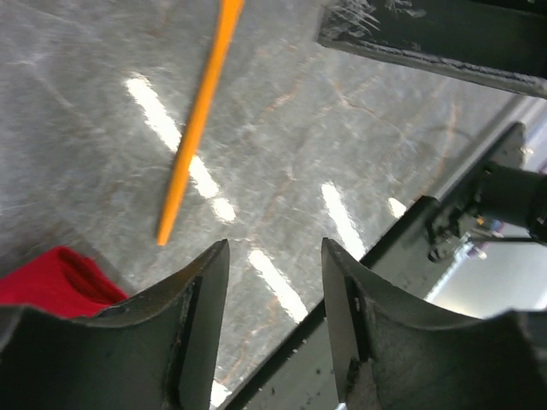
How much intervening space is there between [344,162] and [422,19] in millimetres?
157

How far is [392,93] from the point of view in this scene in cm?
27.3

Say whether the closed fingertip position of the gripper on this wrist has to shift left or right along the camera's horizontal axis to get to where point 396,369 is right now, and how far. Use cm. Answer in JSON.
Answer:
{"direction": "right", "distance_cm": 2.2}

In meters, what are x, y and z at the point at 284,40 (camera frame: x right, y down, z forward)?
(0.004, -0.102, 0.204)

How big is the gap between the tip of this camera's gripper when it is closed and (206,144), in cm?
8.1

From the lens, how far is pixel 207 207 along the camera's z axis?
20.5 centimetres

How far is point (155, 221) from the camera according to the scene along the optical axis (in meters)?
0.189

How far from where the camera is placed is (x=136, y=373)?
0.056 metres

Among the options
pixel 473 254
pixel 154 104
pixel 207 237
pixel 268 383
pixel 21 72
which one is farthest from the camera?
pixel 473 254

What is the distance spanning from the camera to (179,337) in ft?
0.238

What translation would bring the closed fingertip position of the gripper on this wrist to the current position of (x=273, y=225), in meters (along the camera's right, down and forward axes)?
(-0.001, -0.005, 0.090)

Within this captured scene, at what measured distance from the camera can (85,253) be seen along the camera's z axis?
17.2 cm

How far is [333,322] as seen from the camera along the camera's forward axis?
0.114 m

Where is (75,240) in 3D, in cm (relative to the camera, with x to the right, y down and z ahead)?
(-10.2, 1.7, 16.8)

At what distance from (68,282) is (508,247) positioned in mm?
584

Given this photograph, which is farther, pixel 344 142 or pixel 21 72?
pixel 344 142

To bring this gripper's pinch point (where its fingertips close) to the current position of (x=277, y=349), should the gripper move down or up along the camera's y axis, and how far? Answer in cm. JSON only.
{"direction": "down", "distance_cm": 10.3}

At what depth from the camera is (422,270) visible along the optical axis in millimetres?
376

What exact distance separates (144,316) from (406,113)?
0.924 ft

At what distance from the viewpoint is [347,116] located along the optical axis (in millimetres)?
252

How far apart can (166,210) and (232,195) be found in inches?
1.68

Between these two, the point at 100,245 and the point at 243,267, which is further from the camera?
the point at 243,267

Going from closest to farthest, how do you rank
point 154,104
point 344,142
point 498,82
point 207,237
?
1. point 498,82
2. point 154,104
3. point 207,237
4. point 344,142

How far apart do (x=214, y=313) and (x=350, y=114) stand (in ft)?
0.635

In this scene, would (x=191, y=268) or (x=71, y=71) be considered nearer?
(x=191, y=268)

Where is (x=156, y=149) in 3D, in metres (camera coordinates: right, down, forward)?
(-0.065, -0.030, 0.179)

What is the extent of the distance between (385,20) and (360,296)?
9.1cm
